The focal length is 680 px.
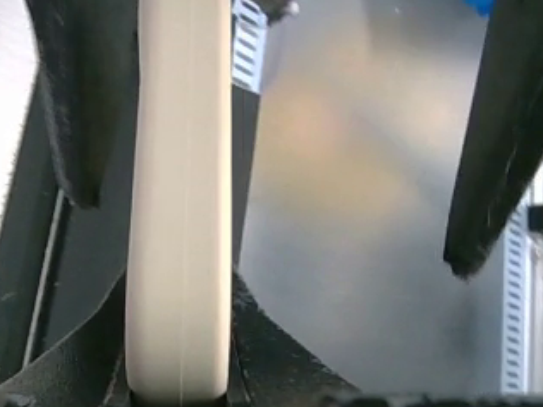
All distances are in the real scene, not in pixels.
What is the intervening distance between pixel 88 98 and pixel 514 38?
0.080 meters

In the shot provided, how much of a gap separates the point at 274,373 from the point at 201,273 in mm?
17

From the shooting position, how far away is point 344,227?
0.549 meters

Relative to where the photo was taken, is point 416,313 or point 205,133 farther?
point 416,313

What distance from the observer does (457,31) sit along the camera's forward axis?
70.9 centimetres

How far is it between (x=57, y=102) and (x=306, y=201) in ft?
1.329

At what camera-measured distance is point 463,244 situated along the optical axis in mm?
139

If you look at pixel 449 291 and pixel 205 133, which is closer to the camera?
pixel 205 133

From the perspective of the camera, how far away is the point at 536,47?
11.6 cm

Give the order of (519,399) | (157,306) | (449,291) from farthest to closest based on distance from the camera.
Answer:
(449,291)
(157,306)
(519,399)

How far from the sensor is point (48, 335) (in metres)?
0.371

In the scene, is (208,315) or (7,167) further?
(7,167)

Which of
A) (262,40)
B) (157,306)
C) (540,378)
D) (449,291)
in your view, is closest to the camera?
(157,306)

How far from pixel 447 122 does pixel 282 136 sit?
22.6cm

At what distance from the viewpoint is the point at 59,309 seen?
0.377 metres

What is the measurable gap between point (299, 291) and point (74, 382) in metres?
0.430

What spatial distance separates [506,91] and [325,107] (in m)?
0.432

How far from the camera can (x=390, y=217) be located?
0.591 metres

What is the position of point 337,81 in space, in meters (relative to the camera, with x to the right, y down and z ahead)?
(0.054, -0.101, 0.569)

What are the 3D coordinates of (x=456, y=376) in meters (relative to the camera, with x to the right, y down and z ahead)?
(0.163, 0.155, 0.626)

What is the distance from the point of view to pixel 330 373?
0.087 m

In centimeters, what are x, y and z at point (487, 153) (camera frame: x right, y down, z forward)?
(4.0, -0.9, 13.0)

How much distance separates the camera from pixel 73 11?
4.52 inches
